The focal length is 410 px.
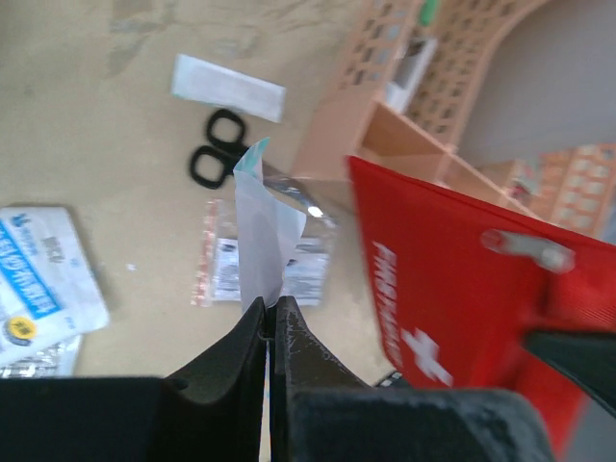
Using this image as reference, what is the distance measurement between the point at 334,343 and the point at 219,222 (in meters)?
0.169

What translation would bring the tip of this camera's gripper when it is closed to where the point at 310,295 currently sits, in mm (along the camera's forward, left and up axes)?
(229, -13, -32)

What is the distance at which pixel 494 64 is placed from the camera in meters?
0.356

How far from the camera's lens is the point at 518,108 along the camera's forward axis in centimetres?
31.1

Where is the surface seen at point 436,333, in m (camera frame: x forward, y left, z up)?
(0.217, -0.067, -0.054)

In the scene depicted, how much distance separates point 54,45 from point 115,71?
39 millimetres

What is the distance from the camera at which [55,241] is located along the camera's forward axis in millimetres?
270

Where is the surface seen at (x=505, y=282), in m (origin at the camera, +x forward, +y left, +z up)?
(0.170, -0.081, -0.021)

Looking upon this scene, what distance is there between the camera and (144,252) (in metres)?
0.313

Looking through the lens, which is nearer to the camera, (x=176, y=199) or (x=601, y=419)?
(x=176, y=199)

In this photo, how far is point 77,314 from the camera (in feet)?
0.898

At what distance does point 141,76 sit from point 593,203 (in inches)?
18.69

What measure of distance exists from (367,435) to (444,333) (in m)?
0.195

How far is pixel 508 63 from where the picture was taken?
0.342 meters

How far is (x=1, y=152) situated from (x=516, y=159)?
14.48 inches

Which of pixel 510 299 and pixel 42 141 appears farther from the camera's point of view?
pixel 42 141

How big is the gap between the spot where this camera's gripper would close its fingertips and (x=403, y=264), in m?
0.095

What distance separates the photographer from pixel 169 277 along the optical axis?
325 millimetres

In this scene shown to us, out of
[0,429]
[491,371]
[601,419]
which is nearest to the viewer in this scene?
[0,429]

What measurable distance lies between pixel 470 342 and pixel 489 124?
208 mm

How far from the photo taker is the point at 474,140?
0.348 m

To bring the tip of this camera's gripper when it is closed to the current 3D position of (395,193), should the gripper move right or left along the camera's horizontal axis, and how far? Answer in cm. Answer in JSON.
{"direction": "right", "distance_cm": 5.4}

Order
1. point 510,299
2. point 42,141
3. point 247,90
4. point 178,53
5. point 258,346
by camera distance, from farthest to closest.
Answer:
point 247,90 → point 178,53 → point 42,141 → point 510,299 → point 258,346

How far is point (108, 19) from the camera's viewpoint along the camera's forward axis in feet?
0.928

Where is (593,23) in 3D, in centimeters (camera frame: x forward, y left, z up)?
(27.7, -18.9, 13.7)

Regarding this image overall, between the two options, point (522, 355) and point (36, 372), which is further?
point (36, 372)

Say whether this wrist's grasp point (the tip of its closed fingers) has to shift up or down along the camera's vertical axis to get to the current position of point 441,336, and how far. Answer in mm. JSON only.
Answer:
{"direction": "down", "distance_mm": 28}
